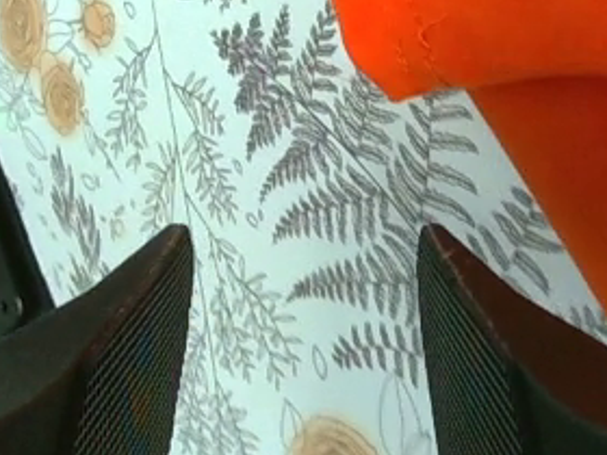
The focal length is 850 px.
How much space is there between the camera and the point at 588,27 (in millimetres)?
151

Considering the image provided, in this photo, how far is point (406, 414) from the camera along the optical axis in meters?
0.230

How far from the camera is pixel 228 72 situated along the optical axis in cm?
25.4

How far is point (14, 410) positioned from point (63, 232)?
0.275 metres

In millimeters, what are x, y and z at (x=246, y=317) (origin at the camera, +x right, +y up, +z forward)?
(-18, -27, 269)

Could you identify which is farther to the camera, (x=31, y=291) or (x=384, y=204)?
(x=31, y=291)

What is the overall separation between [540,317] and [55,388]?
5.6cm

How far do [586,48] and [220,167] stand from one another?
0.138m

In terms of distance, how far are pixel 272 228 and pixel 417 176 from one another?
0.057 metres

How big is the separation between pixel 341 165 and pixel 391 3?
6.0 cm

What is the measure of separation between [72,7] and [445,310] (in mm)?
235

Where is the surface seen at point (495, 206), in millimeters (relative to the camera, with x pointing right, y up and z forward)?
(45, 5, 199)

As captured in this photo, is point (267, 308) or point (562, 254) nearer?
point (562, 254)

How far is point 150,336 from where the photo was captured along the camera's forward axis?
0.370ft

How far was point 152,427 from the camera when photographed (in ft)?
0.378

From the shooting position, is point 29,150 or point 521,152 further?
point 29,150

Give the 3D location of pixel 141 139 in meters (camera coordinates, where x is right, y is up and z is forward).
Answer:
(-0.055, 0.030, 0.292)

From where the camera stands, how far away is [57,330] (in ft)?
0.323

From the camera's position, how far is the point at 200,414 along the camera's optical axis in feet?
0.971

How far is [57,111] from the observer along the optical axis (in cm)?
32.8

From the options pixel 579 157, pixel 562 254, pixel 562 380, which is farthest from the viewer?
pixel 562 254

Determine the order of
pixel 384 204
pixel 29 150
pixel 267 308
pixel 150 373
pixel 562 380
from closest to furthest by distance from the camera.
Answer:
1. pixel 562 380
2. pixel 150 373
3. pixel 384 204
4. pixel 267 308
5. pixel 29 150

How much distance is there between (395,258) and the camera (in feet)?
0.731
